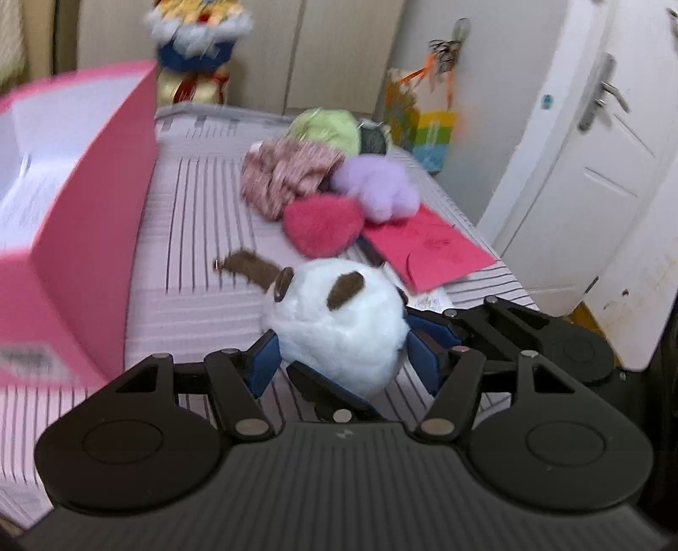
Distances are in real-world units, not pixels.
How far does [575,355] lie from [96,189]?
259mm

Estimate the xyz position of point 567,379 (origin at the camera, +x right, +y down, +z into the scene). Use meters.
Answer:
(0.065, 0.034, 0.070)

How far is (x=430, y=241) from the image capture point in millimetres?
259

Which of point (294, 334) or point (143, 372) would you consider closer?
point (143, 372)

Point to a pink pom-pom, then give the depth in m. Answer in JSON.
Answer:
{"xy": [323, 225], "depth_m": 0.250}

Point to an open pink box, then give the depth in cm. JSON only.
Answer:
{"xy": [98, 199], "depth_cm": 13.4}

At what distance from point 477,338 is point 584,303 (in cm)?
162.1

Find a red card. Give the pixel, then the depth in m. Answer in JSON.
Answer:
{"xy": [427, 246], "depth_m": 0.255}

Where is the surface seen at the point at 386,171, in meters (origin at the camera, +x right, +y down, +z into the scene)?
(0.040, -0.081, 0.276)

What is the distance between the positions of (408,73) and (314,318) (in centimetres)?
85.3

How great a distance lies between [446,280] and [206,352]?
0.17m

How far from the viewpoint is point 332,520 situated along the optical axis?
36mm

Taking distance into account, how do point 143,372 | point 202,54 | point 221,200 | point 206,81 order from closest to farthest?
point 143,372 < point 221,200 < point 202,54 < point 206,81

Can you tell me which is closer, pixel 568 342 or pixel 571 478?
pixel 571 478

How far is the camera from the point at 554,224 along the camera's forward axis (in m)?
0.78

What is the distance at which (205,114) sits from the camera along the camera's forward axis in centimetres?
44.9

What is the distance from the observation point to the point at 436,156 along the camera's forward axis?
0.80 metres

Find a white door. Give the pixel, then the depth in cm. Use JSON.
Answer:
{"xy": [592, 170], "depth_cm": 66.6}

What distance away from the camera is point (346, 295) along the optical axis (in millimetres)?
143

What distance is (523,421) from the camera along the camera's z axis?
0.179ft

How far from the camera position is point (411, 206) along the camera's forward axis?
0.848 ft

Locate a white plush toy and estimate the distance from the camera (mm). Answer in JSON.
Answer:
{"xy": [337, 326], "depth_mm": 141}

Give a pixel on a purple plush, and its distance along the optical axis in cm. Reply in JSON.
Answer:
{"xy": [375, 187], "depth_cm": 25.8}
